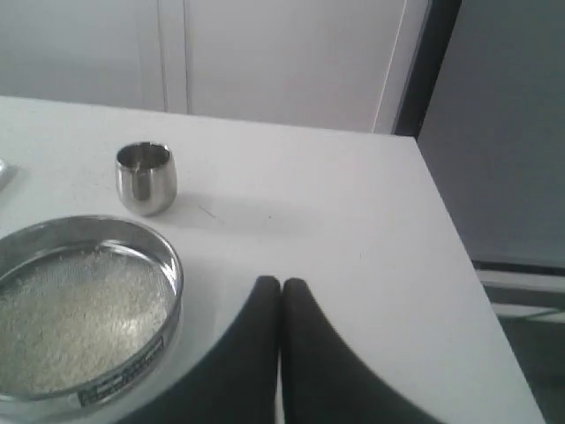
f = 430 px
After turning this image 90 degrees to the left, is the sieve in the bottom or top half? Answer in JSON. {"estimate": "bottom"}
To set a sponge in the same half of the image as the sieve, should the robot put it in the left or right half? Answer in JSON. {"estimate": "left"}
